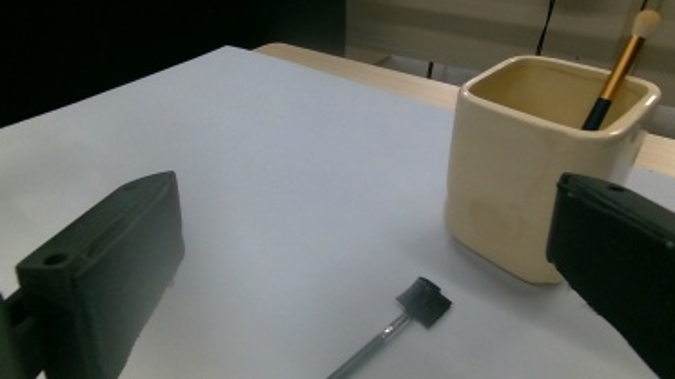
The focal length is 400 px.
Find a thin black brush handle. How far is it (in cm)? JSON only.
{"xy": [374, 345], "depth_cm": 21.5}
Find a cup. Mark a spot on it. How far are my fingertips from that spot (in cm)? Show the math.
Where the fingertips would meet: pixel (358, 183), depth ≈ 11.2 cm
Cup: pixel (519, 138), depth ≈ 19.5 cm
Forward = object depth - fingertip depth = 19.5 - 11.2 = 8.3 cm
Right of the fingertips ≈ 8.7 cm
Down from the fingertips ≈ -1.7 cm
Total distance = sqrt(forward^2 + right^2 + down^2) = sqrt(8.3^2 + 8.7^2 + (-1.7)^2) = 12.1 cm
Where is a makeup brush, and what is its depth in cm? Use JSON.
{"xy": [646, 19], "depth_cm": 20.5}
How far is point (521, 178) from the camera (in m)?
0.20
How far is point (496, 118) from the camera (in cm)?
20.0
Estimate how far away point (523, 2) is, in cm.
131.1
